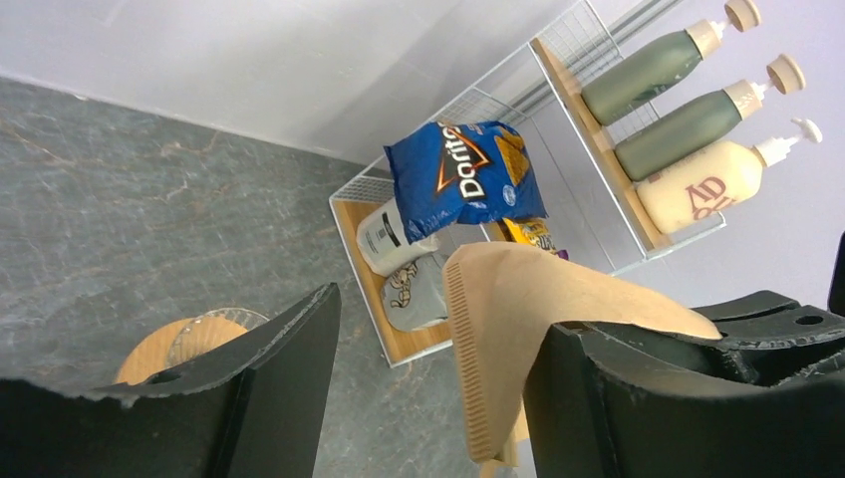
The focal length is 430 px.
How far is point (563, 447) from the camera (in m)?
0.09
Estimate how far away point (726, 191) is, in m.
0.49
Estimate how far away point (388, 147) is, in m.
0.64
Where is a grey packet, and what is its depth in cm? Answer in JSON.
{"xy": [412, 291], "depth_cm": 66.4}
